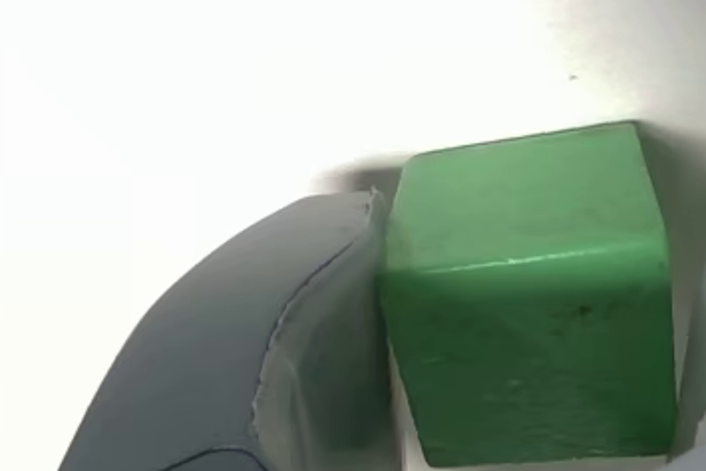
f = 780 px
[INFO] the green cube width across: 0.039 m
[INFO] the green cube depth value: 0.106 m
